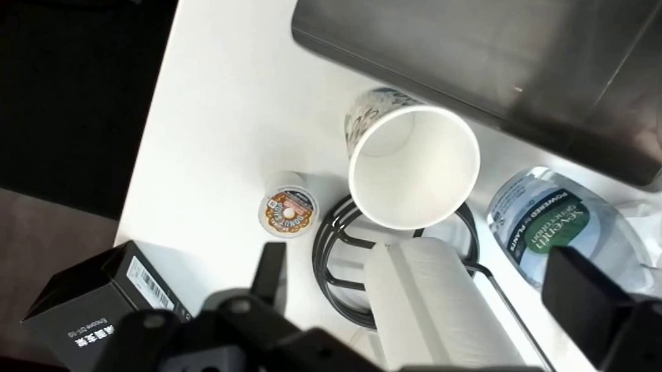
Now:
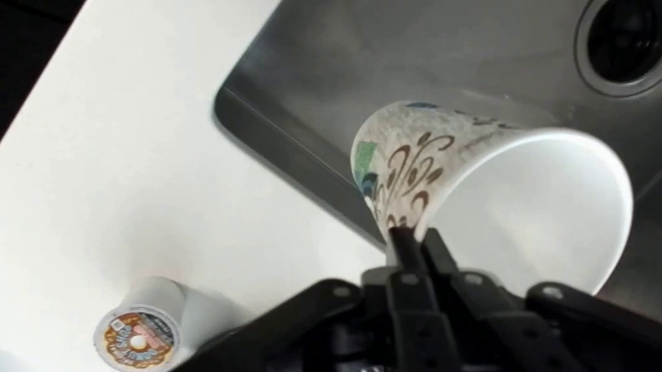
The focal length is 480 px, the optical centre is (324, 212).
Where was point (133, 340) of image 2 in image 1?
[285, 213]
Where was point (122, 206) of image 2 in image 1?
[246, 124]
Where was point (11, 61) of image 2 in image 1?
[57, 60]
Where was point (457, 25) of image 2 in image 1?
out of view
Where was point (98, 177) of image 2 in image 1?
[225, 107]
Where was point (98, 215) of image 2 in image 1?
[231, 136]
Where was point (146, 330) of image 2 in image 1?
[292, 203]
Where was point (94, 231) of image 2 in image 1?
[231, 148]
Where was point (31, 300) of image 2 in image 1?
[200, 211]
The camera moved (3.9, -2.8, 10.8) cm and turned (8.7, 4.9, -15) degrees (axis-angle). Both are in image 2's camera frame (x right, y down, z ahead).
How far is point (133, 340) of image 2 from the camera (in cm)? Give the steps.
Match in image 1: (285, 213)
Lens distortion: small
With the camera's turn undone = (285, 213) rotated by (-8.7, -4.9, 15) degrees = (235, 270)
Parallax in x = 235 - 133 = 102 px
Pixels from centre = 235 - 324 = -89 px
Depth = (focal length * move right - pixels from centre * move ahead) / parallax = (480 * 3.9 - (-89) * 10.8) / 102 = (1872 - (-961.2)) / 102 = 2833.2 / 102 = 27.8 cm
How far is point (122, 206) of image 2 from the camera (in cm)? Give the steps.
Match in image 1: (246, 124)
Lens distortion: small
With the camera's turn undone = (246, 124) rotated by (-8.7, -4.9, 15) degrees = (222, 174)
Parallax in x = 222 - 122 = 100 px
Pixels from centre = 222 - 324 = -102 px
Depth = (focal length * move right - pixels from centre * move ahead) / parallax = (480 * 3.9 - (-102) * 10.8) / 100 = (1872 - (-1101.6)) / 100 = 2973.6 / 100 = 29.7 cm
